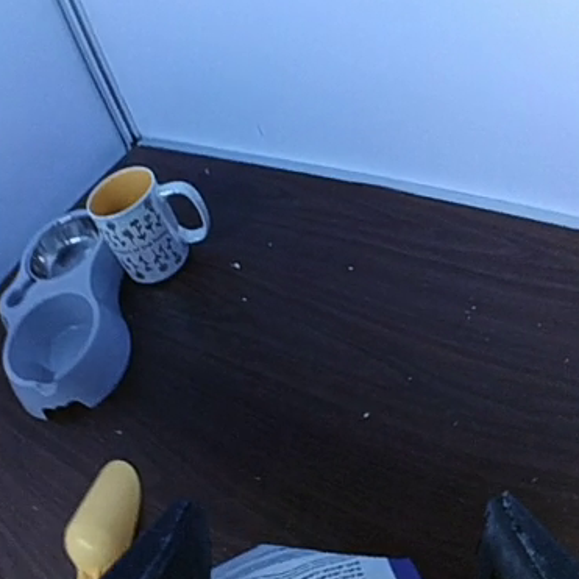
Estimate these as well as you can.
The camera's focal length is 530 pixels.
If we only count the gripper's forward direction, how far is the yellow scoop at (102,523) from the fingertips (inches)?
7.5 inches
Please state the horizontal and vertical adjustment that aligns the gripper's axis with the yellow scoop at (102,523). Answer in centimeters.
Left: 20.3 centimeters, then down: 29.0 centimeters
